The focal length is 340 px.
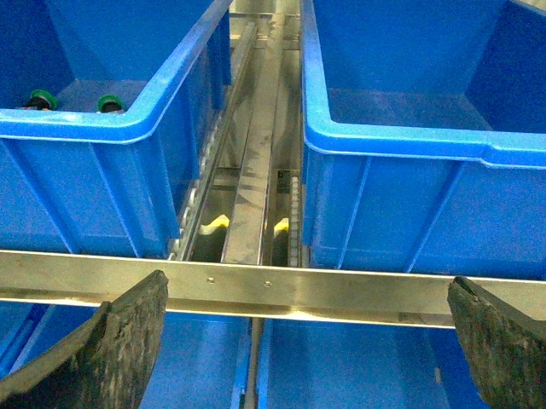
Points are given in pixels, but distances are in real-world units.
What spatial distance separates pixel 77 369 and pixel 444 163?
23.6cm

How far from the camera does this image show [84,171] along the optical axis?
0.259 m

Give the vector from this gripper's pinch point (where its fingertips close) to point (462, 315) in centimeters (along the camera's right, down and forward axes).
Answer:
(4.5, 0.9, -0.7)

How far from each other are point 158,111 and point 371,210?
17.9 centimetres

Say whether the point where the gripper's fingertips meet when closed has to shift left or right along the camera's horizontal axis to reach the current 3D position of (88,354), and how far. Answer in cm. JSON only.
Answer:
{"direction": "left", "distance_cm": 4.5}

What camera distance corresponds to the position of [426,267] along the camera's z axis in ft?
1.061

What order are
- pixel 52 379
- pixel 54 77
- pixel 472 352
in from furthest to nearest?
pixel 54 77, pixel 472 352, pixel 52 379

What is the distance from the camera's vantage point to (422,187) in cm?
24.9

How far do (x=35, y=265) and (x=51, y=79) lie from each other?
44.1 cm

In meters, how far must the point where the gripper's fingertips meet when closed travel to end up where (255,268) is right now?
0.194

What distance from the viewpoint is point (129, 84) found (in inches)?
25.29

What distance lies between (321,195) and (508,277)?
0.688ft

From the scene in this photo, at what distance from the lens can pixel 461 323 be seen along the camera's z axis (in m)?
0.096

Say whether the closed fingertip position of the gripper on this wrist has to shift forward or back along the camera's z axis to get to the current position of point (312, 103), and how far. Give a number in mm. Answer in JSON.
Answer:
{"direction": "forward", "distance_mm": 148}

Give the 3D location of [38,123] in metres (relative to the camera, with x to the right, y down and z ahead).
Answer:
(-0.152, -0.055, 0.220)

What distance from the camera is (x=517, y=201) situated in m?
0.254

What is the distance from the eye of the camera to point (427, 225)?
27.5 cm

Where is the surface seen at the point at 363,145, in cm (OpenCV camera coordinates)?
(5.9, -4.1, 21.8)

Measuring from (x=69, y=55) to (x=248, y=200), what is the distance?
0.497 m

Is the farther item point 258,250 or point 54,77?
point 54,77

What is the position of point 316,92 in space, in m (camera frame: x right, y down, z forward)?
(0.035, -0.091, 0.266)

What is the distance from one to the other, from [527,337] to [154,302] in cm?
9.1

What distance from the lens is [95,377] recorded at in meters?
0.068

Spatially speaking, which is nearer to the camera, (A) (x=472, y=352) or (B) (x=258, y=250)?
(A) (x=472, y=352)

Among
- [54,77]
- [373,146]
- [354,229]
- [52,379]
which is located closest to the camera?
[52,379]

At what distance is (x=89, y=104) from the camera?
1.904ft

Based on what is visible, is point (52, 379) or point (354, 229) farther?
point (354, 229)
